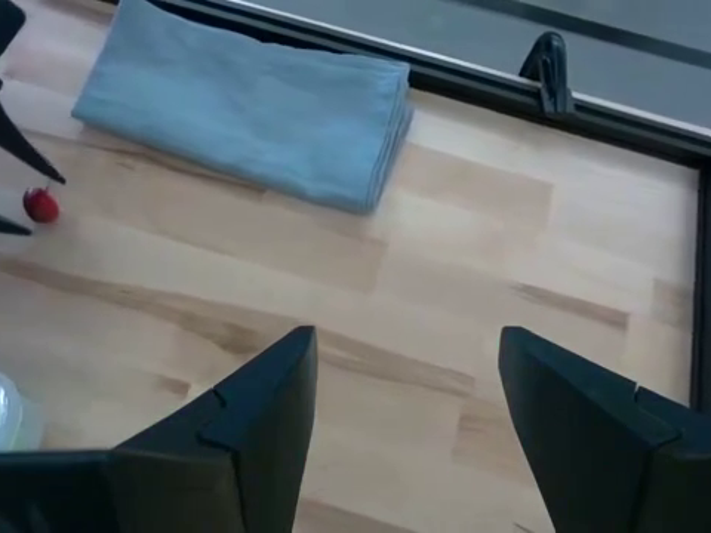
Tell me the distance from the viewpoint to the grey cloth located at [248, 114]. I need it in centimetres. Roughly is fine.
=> 38
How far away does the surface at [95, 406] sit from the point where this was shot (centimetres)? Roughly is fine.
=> 31
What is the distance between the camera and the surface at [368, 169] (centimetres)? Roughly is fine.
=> 35
